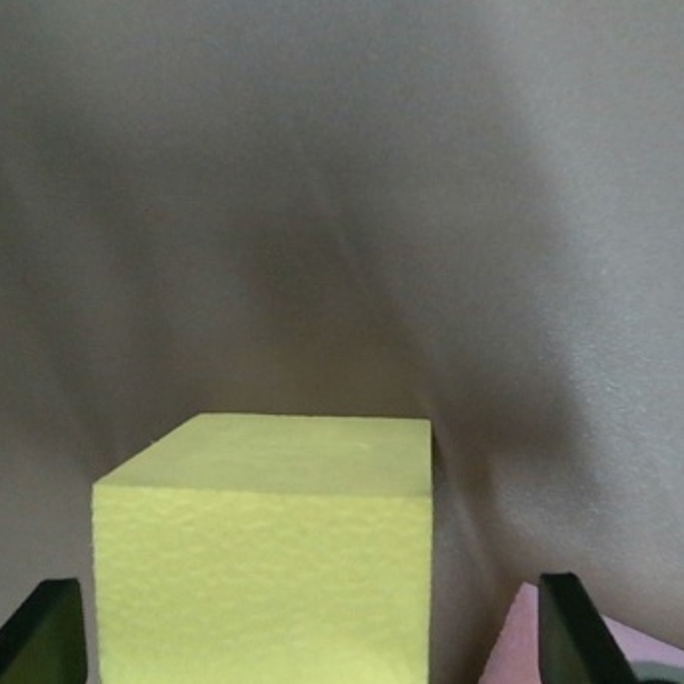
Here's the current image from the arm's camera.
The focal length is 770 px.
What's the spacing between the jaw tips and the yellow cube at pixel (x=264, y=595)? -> That's about 4.4 cm.
